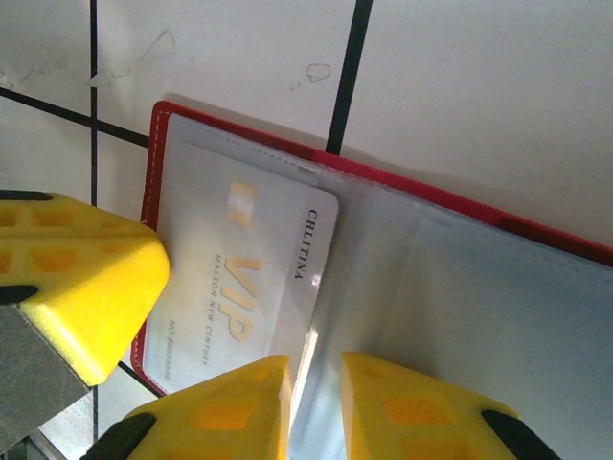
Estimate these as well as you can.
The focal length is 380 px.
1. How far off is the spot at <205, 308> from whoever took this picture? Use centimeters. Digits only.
11.7
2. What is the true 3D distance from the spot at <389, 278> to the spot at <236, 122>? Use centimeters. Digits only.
5.9
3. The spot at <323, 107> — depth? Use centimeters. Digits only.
9.0
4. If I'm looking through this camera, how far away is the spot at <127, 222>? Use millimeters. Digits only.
115
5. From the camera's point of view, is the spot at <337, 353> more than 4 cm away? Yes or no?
Yes
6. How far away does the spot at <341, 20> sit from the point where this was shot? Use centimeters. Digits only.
8.4
